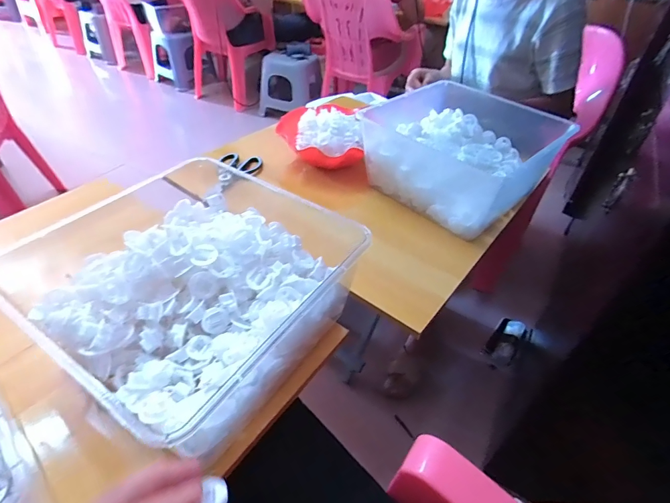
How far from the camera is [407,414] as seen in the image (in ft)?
3.116

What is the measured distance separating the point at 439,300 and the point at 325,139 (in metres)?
0.414

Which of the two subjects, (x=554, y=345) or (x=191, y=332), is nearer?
(x=191, y=332)

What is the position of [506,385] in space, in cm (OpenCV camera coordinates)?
(45.5, 35.4, 103.7)

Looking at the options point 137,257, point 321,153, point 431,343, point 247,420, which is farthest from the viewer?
point 431,343

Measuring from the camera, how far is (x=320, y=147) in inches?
30.98

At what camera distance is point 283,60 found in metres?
2.113

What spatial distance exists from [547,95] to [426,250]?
2.204 ft

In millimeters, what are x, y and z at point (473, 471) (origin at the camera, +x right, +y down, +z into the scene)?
(142, 225, 402)

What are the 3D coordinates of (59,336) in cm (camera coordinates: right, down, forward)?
(-28.9, 8.9, 41.0)

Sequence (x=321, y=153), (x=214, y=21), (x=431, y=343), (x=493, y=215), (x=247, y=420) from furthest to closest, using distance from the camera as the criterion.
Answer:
(x=214, y=21), (x=431, y=343), (x=321, y=153), (x=493, y=215), (x=247, y=420)

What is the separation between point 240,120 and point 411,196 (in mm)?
1902

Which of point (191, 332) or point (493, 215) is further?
point (493, 215)

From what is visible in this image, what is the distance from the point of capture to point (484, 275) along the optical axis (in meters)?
1.564

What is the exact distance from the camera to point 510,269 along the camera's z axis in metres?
1.502

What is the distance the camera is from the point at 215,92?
7.755 feet

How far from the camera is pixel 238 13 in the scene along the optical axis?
1.997 metres

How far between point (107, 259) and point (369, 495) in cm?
42.1

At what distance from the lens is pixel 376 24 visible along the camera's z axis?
1715 millimetres

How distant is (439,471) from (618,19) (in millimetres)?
2136

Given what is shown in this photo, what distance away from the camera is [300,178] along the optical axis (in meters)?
0.850

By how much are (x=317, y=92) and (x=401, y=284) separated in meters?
1.939

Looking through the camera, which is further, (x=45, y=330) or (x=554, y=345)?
(x=554, y=345)
